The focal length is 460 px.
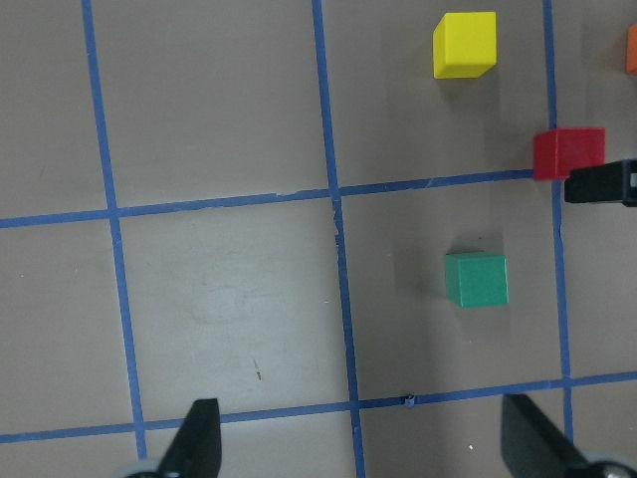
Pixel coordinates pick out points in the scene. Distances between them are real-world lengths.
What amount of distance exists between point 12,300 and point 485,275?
0.498 meters

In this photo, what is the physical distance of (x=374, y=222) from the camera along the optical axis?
0.499 metres

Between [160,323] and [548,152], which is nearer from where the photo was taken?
[548,152]

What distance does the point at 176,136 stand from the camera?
1.600 feet

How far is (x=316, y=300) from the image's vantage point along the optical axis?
1.653 ft

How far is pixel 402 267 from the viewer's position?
50.3cm

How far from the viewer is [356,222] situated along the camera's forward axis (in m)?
0.498

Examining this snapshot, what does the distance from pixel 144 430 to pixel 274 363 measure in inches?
6.38

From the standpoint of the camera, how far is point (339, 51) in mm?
485

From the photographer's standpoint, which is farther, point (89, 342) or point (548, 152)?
point (89, 342)

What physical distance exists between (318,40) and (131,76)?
19.9cm

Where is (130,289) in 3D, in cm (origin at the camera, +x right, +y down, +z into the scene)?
(-20.6, 5.2, 49.9)

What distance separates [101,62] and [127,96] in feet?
0.144

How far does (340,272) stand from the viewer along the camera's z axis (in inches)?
19.77

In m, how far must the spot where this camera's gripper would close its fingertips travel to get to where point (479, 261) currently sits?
0.330

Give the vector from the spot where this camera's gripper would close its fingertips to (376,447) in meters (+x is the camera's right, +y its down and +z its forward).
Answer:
(0.050, 0.174, 0.357)

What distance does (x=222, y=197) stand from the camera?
49.4 centimetres

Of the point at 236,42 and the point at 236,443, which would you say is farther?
the point at 236,443

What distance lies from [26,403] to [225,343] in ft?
0.754

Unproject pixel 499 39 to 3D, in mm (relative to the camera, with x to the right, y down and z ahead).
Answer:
(188, -213, 488)

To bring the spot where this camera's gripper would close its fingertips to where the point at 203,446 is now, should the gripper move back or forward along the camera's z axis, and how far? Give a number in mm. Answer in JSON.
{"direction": "back", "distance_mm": 34}

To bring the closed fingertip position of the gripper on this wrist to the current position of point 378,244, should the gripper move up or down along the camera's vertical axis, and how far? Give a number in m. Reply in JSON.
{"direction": "up", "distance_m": 0.054}

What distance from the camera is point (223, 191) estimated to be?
0.493 m

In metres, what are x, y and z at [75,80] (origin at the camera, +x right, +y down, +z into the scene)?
(-0.257, -0.168, 0.481)

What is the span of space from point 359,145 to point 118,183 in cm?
25.9
